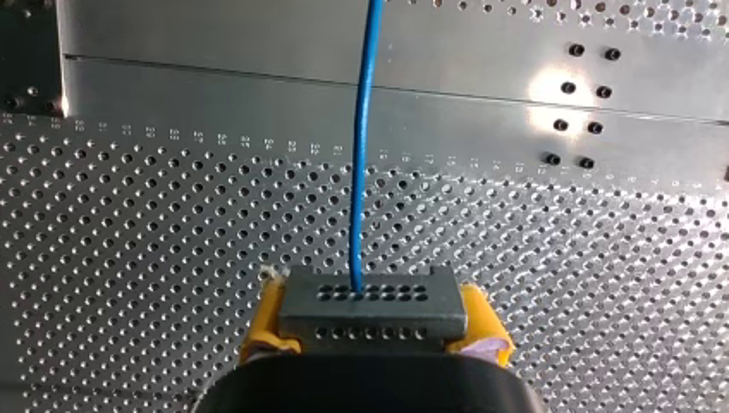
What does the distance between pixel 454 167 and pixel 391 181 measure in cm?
5.7

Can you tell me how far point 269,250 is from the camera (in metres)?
0.475

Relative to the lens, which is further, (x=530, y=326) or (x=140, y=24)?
(x=530, y=326)

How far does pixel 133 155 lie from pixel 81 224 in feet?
0.271

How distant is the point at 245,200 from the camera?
0.461 m

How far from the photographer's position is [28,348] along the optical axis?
0.504 meters

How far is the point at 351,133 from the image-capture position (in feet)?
1.454

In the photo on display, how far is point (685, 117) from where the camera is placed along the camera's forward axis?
0.442 m

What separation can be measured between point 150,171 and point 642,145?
0.426 m

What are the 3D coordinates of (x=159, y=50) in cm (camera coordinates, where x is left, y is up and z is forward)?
(16.8, 13.8, 42.1)

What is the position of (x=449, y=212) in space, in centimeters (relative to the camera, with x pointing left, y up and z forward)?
(-7.5, 0.8, 46.5)

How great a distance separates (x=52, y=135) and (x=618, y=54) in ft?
1.558

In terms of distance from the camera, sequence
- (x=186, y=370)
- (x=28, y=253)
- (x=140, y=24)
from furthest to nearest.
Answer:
(x=186, y=370) > (x=28, y=253) > (x=140, y=24)

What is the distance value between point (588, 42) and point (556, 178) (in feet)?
0.372

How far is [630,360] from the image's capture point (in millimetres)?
515

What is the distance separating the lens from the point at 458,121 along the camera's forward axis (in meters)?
0.440

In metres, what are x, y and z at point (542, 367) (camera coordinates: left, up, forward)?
(-0.175, -0.145, 0.516)

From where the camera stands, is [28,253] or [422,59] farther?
[28,253]

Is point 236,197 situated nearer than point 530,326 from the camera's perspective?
Yes

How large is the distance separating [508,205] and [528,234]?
0.035 metres

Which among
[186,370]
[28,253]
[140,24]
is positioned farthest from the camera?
[186,370]

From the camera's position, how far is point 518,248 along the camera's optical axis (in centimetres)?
47.7

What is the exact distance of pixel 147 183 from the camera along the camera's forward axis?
456 mm
